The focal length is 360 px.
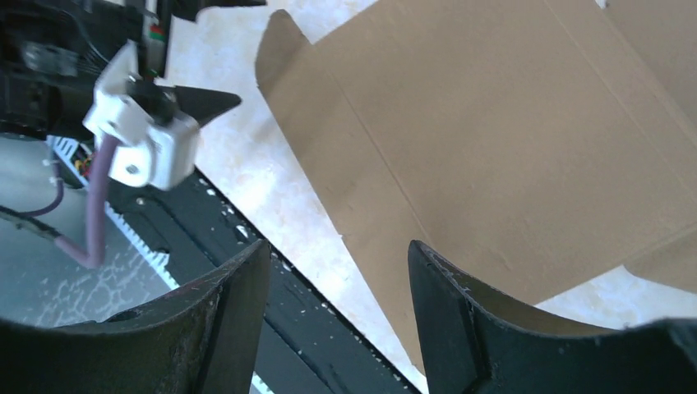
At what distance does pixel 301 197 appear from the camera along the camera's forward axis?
0.38 m

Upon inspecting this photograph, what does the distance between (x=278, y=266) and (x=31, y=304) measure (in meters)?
0.39

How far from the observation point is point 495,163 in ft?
0.82

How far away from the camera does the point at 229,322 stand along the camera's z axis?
9.3 cm

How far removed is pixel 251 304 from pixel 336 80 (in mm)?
209

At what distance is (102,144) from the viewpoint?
17.7 centimetres

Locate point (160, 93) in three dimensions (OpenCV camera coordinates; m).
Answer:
(-0.099, -0.055, 0.185)

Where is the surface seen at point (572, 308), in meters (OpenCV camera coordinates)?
(0.192, 0.094, 0.303)

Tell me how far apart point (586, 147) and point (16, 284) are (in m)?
0.71

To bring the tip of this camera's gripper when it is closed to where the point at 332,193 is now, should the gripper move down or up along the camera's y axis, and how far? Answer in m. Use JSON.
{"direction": "up", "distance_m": 0.025}

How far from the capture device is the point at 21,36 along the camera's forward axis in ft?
0.64

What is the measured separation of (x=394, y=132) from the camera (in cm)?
26.7

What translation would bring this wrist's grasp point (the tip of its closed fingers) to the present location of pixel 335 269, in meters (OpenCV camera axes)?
(-0.010, 0.052, 0.219)

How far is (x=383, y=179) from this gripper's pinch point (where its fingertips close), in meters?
0.13

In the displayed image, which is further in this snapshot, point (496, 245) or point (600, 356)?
point (496, 245)

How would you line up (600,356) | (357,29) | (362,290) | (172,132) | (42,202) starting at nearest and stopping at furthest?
(600,356), (172,132), (357,29), (362,290), (42,202)

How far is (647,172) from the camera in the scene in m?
0.23

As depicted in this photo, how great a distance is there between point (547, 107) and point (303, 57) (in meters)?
0.19

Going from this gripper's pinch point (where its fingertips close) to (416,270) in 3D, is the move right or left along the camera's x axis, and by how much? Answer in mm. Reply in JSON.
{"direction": "right", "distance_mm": 29}

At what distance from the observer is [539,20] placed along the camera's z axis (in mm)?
249

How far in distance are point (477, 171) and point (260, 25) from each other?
0.30 meters

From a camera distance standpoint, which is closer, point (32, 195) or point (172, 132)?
point (172, 132)

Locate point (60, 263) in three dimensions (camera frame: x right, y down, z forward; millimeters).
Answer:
(-394, 88, 480)

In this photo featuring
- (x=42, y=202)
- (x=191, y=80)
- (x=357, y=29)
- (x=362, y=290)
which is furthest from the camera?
(x=42, y=202)

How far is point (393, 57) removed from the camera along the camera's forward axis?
269mm

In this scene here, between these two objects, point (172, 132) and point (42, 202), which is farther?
point (42, 202)

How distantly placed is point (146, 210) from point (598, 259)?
18.17 inches
